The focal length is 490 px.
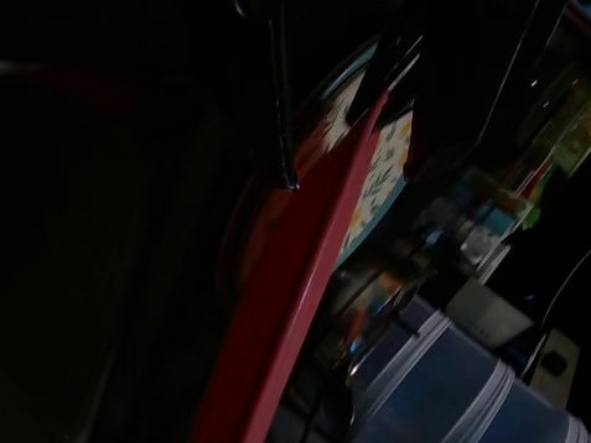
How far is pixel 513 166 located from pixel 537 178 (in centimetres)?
7.2

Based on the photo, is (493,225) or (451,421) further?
(493,225)

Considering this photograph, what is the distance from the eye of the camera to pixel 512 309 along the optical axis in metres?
0.78

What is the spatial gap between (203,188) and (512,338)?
672 mm

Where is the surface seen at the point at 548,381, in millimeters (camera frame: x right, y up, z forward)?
(494, -313, 923)

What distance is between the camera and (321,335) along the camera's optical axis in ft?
1.40

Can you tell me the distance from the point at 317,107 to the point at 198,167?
0.07 meters

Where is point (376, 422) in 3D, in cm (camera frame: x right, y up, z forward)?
(9.4, -23.6, 56.0)

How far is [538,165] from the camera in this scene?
94.5 cm

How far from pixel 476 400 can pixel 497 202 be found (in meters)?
0.46

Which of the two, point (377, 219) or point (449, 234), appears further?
point (449, 234)

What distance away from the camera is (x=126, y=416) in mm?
365

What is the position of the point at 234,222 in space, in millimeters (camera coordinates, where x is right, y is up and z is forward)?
(-29, 0, 236)

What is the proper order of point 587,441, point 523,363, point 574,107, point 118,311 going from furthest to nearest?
point 574,107
point 523,363
point 587,441
point 118,311

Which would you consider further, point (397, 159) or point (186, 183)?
point (397, 159)

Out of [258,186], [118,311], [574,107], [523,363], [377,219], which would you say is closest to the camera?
[258,186]

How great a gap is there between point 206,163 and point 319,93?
2.63 inches

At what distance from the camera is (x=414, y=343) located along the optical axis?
58.9 cm

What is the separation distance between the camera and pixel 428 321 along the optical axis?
619 mm

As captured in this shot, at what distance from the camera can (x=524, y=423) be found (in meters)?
0.56

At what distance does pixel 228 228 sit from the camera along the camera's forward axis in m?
0.24

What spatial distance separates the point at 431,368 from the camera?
59.0 cm

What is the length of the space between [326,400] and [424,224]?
51.3 centimetres
